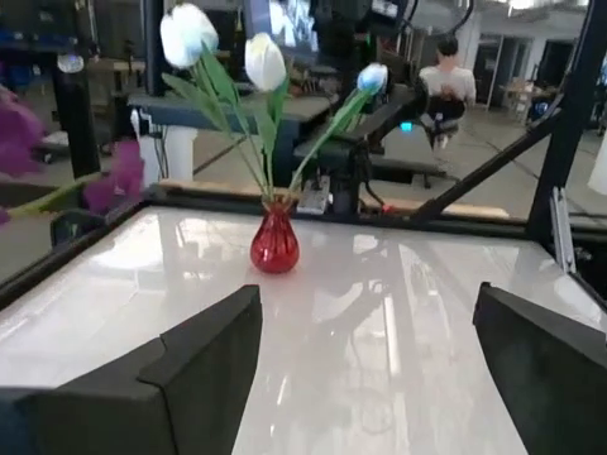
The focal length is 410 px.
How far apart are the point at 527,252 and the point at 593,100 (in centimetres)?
26.1

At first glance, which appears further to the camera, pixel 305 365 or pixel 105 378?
pixel 305 365

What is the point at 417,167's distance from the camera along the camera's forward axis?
3.106 ft

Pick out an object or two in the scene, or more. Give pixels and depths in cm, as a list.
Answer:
- red vase (275, 243): 55.5 cm

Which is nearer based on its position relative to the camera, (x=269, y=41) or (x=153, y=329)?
(x=269, y=41)

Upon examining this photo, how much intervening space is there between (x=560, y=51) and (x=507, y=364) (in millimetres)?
5377

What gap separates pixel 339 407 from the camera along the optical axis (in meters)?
0.359

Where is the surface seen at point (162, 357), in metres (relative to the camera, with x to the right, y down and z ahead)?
(-0.023, 0.021, 0.068)

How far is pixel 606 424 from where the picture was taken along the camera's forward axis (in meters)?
0.059

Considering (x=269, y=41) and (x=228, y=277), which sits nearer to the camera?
(x=269, y=41)

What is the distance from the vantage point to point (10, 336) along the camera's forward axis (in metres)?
0.431

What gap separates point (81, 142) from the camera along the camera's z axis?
7.522ft

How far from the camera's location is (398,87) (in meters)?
0.762

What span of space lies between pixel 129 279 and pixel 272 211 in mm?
201

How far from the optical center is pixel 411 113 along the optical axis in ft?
2.601

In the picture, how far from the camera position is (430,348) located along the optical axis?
43.6 centimetres

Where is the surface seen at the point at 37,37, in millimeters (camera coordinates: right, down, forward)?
(-2150, -1545, 3482)

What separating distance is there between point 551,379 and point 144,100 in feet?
3.697
